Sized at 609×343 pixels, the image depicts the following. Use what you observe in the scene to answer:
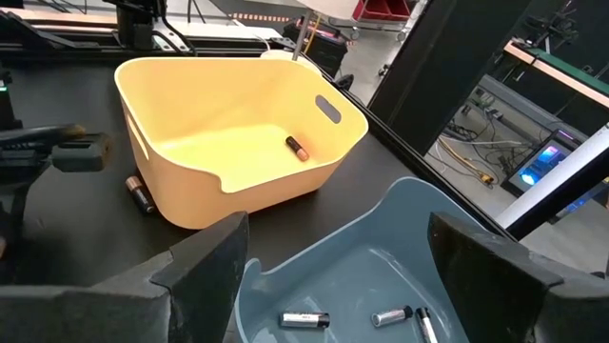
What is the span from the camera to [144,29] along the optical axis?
0.540 meters

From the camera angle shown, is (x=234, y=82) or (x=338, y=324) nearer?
(x=338, y=324)

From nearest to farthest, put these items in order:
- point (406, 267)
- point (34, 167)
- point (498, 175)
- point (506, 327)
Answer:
point (506, 327)
point (34, 167)
point (406, 267)
point (498, 175)

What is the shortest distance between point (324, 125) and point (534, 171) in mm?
2171

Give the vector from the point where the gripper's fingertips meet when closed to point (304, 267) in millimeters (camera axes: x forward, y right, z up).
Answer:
(198, -13, -76)

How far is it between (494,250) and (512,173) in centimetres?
252.3

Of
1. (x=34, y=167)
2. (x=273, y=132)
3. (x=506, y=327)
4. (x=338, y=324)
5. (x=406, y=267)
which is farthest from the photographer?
(x=273, y=132)

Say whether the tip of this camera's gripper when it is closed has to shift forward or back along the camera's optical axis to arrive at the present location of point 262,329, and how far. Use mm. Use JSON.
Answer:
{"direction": "forward", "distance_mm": 184}

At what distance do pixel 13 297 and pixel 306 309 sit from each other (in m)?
0.317

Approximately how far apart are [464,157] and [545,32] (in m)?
1.111

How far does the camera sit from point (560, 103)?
2.328 m

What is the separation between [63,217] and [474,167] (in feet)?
8.074

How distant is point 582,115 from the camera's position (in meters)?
2.241

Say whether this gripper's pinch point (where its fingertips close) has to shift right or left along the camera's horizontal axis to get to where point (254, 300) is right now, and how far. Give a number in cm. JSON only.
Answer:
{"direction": "left", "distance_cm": 5.6}

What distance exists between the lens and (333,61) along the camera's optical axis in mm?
3423

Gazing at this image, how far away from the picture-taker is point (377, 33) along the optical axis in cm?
416.8

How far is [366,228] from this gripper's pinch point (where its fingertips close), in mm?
283

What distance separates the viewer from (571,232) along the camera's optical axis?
203.4 cm

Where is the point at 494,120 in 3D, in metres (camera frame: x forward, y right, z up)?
(2.721, 1.667, 0.466)

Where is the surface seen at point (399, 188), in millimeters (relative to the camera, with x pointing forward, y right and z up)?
(373, 112, -18)

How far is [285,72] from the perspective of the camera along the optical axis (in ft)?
1.702

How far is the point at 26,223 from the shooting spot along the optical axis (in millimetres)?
300

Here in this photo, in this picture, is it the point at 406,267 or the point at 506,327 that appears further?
the point at 406,267

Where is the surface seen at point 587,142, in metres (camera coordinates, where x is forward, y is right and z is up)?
(1.278, 1.176, 0.128)

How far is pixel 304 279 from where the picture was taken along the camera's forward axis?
32.8cm

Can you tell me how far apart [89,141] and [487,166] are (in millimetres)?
2612
